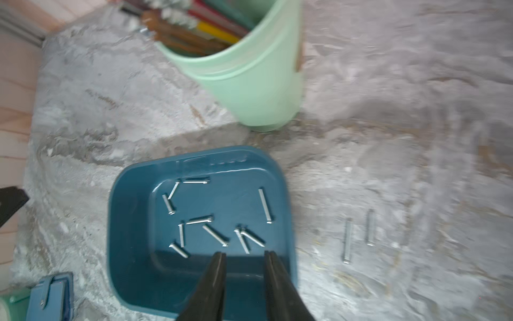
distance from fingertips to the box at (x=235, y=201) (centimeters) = 16.1
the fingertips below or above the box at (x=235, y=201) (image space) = below
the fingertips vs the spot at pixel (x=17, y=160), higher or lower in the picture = lower
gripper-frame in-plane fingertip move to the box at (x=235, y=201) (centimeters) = left 1.8; down 7.7
